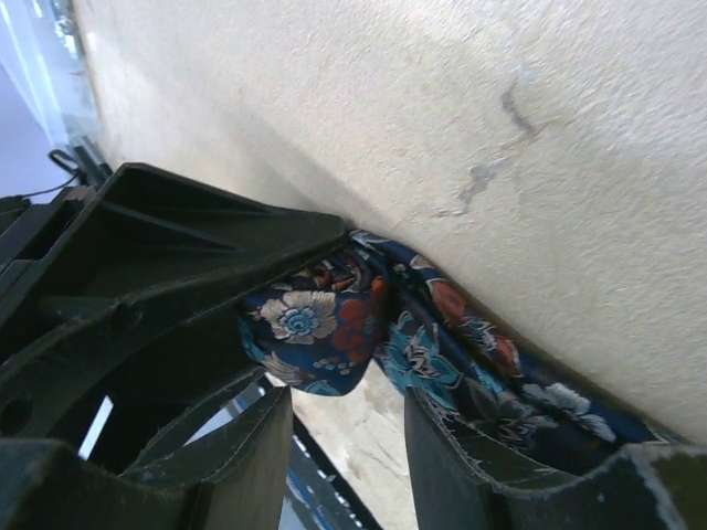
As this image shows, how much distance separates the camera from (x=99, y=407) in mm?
162

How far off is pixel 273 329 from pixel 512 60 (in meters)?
0.102

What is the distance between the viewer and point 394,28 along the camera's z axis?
127 millimetres

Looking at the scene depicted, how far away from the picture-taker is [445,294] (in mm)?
144

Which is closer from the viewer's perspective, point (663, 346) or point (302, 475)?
point (663, 346)

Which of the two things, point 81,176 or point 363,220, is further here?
point 81,176

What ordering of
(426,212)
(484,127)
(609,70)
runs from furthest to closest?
(426,212), (484,127), (609,70)

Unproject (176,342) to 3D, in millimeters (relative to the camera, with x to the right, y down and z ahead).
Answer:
(-65, 29, 175)

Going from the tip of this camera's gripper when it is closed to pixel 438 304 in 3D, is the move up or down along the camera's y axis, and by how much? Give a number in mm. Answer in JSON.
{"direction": "up", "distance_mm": 26}

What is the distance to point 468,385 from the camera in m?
0.143

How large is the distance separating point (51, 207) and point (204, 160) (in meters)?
0.126

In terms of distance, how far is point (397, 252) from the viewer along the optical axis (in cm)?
15.7

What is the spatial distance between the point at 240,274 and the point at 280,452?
0.183 ft

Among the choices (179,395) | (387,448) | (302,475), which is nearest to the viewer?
(179,395)

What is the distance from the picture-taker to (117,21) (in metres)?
0.303

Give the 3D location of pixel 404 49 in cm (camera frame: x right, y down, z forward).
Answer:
(1.4, -5.7, 12.8)

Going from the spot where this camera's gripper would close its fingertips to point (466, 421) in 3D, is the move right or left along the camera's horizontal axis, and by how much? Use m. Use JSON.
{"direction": "right", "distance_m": 0.038}

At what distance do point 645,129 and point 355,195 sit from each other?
0.323 feet

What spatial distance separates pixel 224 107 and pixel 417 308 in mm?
141

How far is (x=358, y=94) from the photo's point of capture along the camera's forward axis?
149 millimetres

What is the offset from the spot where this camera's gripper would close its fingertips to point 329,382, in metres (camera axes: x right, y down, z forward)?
(-0.005, 0.003, 0.020)

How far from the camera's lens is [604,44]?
0.089 meters

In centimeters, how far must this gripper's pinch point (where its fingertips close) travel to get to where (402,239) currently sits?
5.2

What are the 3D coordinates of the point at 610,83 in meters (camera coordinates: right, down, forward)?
(0.049, -0.035, 0.091)

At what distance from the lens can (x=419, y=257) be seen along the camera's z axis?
153 mm

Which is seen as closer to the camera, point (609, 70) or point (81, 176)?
point (609, 70)
